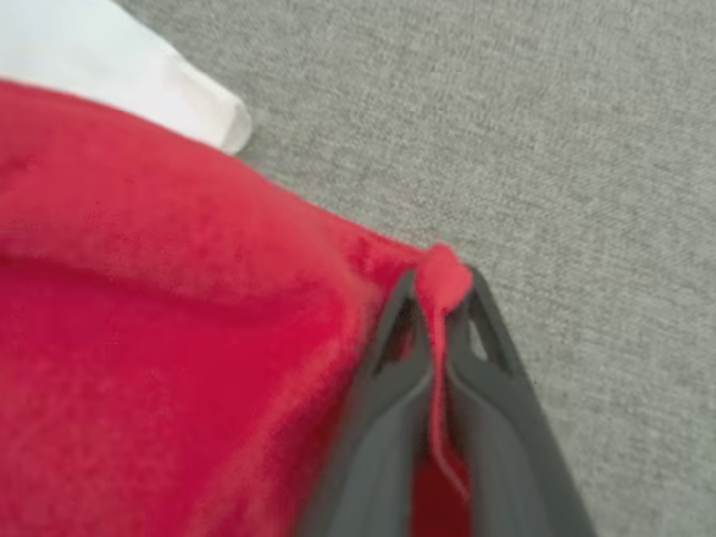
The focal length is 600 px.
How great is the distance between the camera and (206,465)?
0.310 ft

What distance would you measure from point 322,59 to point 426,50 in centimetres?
2.3

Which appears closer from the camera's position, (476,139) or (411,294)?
(411,294)

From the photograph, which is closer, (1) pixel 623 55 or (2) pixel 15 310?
(2) pixel 15 310

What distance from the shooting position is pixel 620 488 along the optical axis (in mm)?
97

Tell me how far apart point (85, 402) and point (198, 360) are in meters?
0.017

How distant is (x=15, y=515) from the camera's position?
0.301 ft

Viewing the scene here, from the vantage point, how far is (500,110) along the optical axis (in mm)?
124

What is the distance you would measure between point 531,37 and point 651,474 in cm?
9.6

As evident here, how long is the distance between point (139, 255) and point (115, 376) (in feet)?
0.063

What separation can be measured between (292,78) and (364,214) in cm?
3.3

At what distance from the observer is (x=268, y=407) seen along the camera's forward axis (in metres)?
0.096

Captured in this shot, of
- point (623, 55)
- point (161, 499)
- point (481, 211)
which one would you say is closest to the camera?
point (161, 499)

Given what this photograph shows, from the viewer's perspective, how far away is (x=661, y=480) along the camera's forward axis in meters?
0.098

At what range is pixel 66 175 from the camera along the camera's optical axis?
0.329 ft

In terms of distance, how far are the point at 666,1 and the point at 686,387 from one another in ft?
0.343

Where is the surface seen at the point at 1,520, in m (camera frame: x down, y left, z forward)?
(0.036, 0.051, 0.092)

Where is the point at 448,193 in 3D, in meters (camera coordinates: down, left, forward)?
(-0.014, -0.017, 0.114)

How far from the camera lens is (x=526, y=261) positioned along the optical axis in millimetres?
111

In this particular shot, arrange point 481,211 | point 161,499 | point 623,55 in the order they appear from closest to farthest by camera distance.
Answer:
point 161,499, point 481,211, point 623,55

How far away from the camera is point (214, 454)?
0.312 feet

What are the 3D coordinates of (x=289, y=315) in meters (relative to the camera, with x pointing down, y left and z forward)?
(0.008, 0.011, 0.101)

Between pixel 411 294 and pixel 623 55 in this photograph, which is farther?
pixel 623 55
